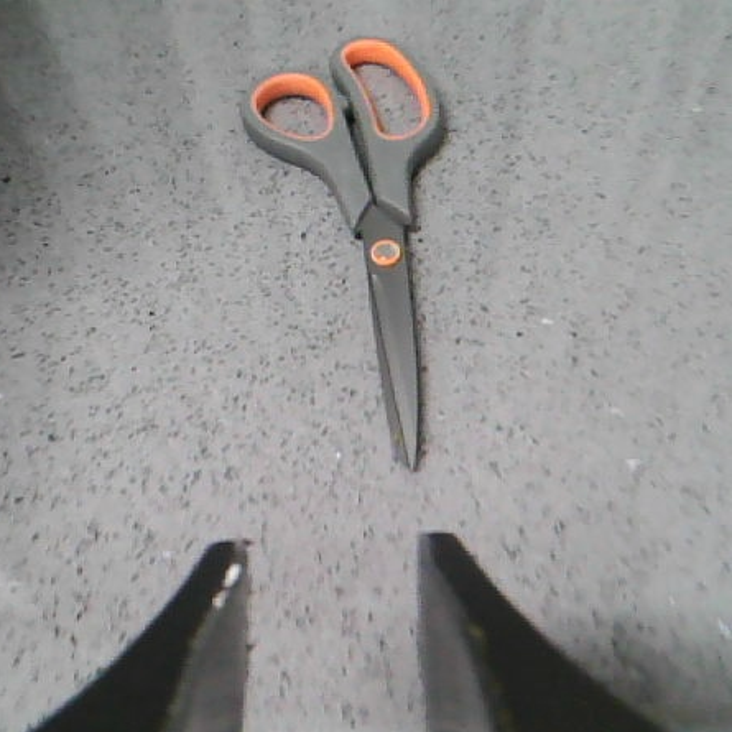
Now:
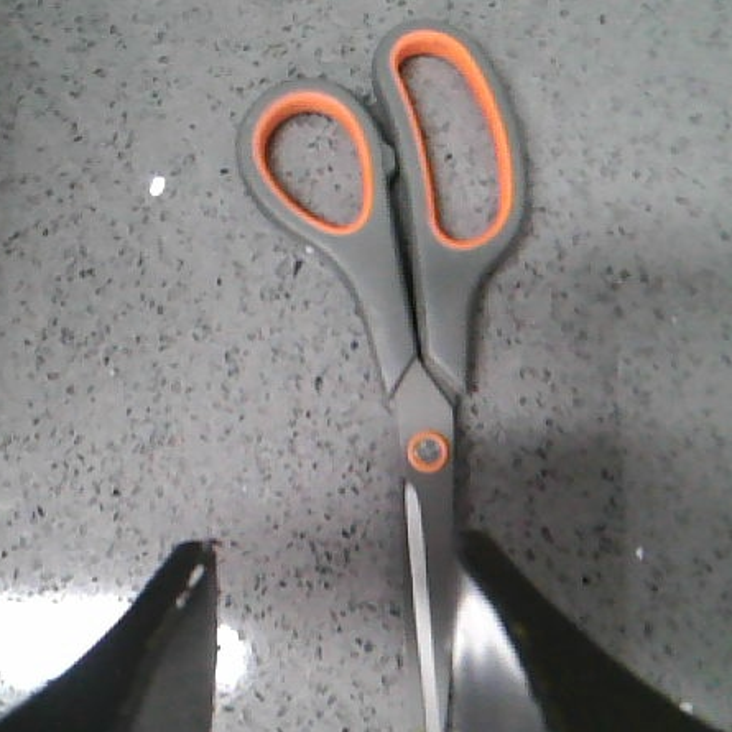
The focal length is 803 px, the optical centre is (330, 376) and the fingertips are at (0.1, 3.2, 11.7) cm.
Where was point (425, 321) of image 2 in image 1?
[376, 181]
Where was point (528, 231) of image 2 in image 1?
[447, 141]
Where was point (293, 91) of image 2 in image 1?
[276, 76]
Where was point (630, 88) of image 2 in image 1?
[506, 66]
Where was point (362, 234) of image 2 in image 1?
[328, 138]
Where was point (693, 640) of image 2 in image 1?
[612, 364]
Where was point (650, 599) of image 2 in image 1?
[572, 341]
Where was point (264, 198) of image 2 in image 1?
[258, 128]
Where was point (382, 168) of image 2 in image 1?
[339, 105]
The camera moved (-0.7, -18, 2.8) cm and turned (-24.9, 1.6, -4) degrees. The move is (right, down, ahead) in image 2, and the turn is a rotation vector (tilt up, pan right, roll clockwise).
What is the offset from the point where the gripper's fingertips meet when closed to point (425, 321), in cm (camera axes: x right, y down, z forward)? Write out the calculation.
Match in image 1: (376, 181)
Lens distortion: small
Without the rotation = (376, 181) rotated by (24.9, -1.6, 4) degrees = (393, -258)
Parallax in y = -258 - 321 = -579 px
Pixels from centre = -258 - 376 = -634 px
Depth = (focal length * move down - pixels from centre * move ahead) / parallax = (803 * (-18) - (-634) * 2.8) / (-579) = (-14454 - (-1775.2)) / (-579) = -12678.8 / (-579) = 21.9 cm
Right of the camera = (x - centre x) * depth / focal length = (425 - 330) * 21.9 / 803 = 2.6 cm
Down from the camera = (y - centre y) * depth / focal length = (321 - 376) * 21.9 / 803 = -1.5 cm
Offset = (right, down, depth) - fingertips = (2.6, -1.5, 21.9) - (0.1, 3.2, 11.7) = (2.5, -4.7, 10.2) cm
Would the fingertips close on that exact spot? no
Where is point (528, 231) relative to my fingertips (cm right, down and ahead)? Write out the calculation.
Match in image 1: (447, 141)
Lens distortion: small
Without the rotation = (447, 141) rotated by (24.9, -1.6, 4) degrees = (487, -313)
Parallax in y = -313 - 231 = -544 px
Pixels from centre = -313 - 376 = -689 px
Depth = (focal length * move down - pixels from centre * move ahead) / parallax = (803 * (-18) - (-689) * 2.8) / (-544) = (-14454 - (-1929.2)) / (-544) = -12524.8 / (-544) = 23.0 cm
Right of the camera = (x - centre x) * depth / focal length = (528 - 330) * 23.0 / 803 = 5.7 cm
Down from the camera = (y - centre y) * depth / focal length = (231 - 376) * 23.0 / 803 = -4.2 cm
Offset = (right, down, depth) - fingertips = (5.7, -4.2, 23.0) - (0.1, 3.2, 11.7) = (5.6, -7.4, 11.3) cm
Would the fingertips close on that exact spot? no
